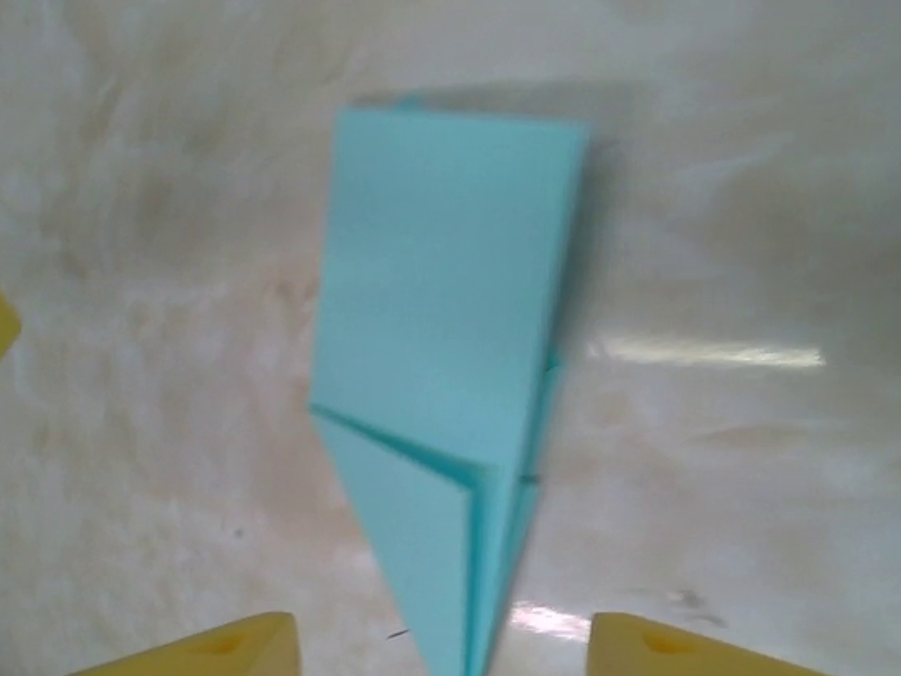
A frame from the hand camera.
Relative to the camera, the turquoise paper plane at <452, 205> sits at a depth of 0.18 m.
